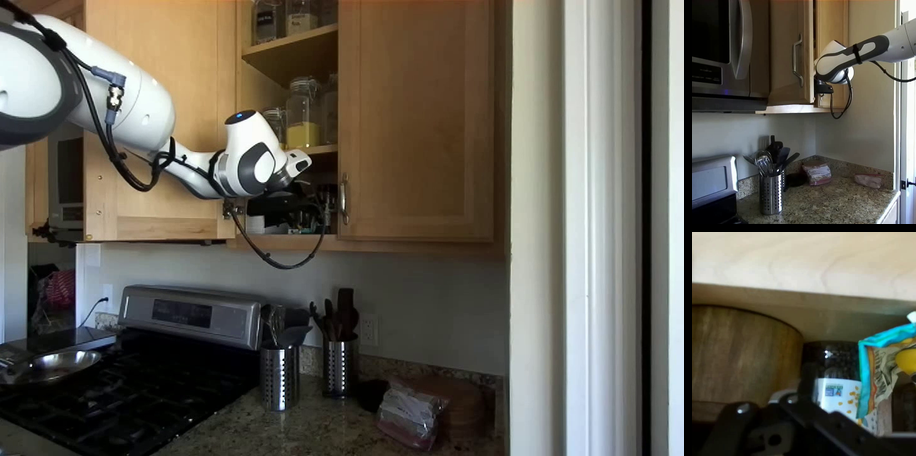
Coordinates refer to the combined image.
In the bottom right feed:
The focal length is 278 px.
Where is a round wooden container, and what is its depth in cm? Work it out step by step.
Location: (722, 354)
Endpoints: (715, 416), (731, 308)
Span in pixels = √((731 − 715)² + (416 − 308)²) = 109 px
True span ≈ 6.0 cm
Depth = focal length × true span ÷ span in pixels = 278 × 6.0 ÷ 109 = 15.3 cm
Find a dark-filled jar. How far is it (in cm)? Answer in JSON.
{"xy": [838, 363], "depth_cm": 20.9}
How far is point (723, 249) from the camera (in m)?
0.13
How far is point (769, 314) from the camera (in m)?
0.16
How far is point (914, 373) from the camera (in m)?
0.19
